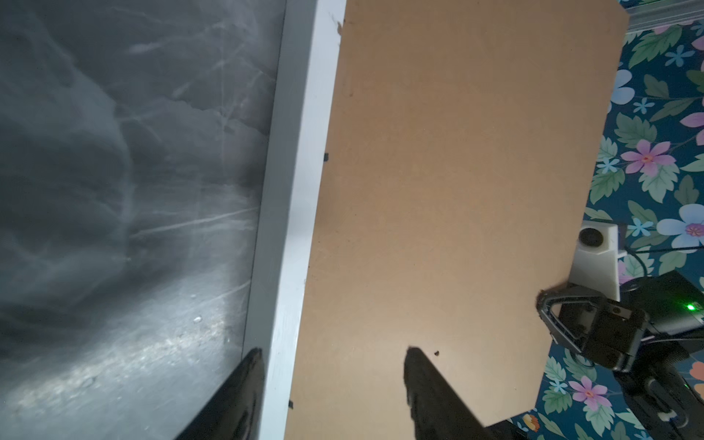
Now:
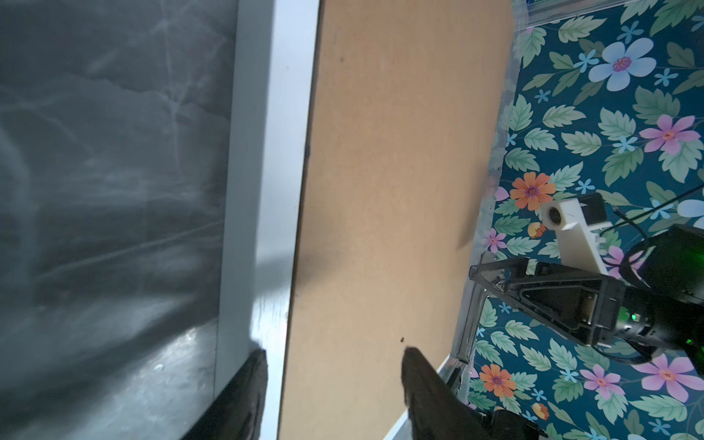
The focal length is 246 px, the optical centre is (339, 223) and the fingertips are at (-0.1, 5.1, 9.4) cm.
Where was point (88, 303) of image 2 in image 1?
[157, 260]
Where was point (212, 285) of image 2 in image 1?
[241, 258]
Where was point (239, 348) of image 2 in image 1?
[268, 305]
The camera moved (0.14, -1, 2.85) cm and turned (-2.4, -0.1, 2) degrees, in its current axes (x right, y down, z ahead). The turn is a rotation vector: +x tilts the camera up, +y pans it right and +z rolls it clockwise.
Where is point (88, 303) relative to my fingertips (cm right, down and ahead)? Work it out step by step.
Match in image 1: (157, 260)
Lens distortion: small
Corrected for the turn = (157, 260) rotated by (2.4, 0.1, -2) degrees = (160, 256)
Shift in x = 160 − 88 = 72 px
Pixels from centre = 160 − 339 = -179 px
Depth = (focal length × move right − pixels from centre × move ahead) ÷ shift = (246 × 0.14 − (-179) × 2.85) ÷ 72 = (34.44 − (-510.15)) ÷ 72 = 544.59 ÷ 72 = 7.6 cm
Right of the camera ≈ -7.7 cm
Down from the camera ≈ 2.3 cm
From the fingertips = (right, down, depth) − fingertips = (-7.7, 2.3, 7.6) − (-0.1, 5.1, 9.4) = (-7.6, -2.8, -1.8) cm
Is that point where the fingertips would close? no
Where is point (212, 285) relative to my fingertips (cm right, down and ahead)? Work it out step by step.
Match in image 1: (241, 258)
Lens distortion: small
Corrected for the turn = (241, 258) rotated by (2.4, 0.1, -2) degrees = (243, 251)
Shift in y = 251 − 285 = -34 px
Pixels from centre = 251 − 223 = 28 px
Depth = (focal length × move down − pixels from centre × move ahead) ÷ shift = (246 × (-1) − 28 × 2.85) ÷ (-34) = (-246 − 79.8) ÷ (-34) = -325.8 ÷ (-34) = 9.6 cm
Right of the camera = (x − centre x) × depth ÷ focal length = (212 − 339) × 9.6 ÷ 246 = -5.0 cm
Down from the camera = (y − centre y) × depth ÷ focal length = (285 − 223) × 9.6 ÷ 246 = 2.4 cm
From the fingertips = (right, down, depth) − fingertips = (-5.0, 2.4, 9.6) − (-0.1, 5.1, 9.4) = (-4.9, -2.7, 0.2) cm
Is that point where the fingertips would close? no
